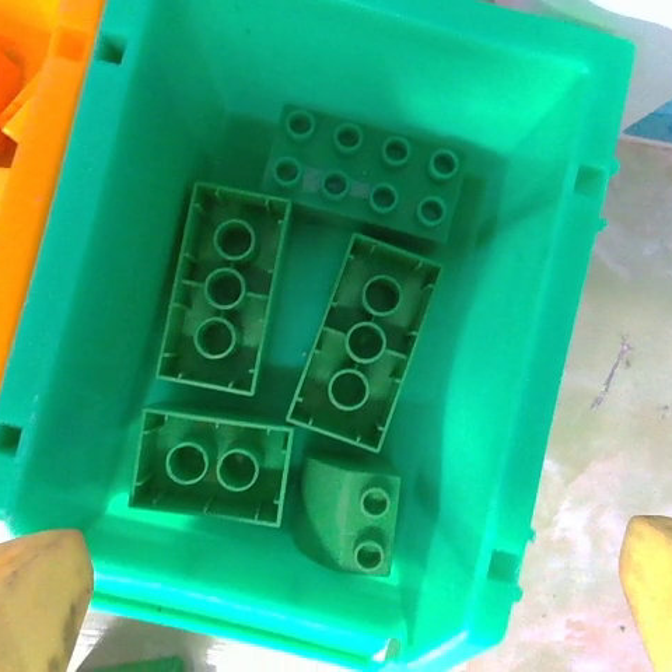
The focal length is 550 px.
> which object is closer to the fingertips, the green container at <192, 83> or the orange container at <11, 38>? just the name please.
the green container
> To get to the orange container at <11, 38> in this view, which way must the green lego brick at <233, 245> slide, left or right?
left
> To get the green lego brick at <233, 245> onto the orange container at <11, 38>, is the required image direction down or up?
up
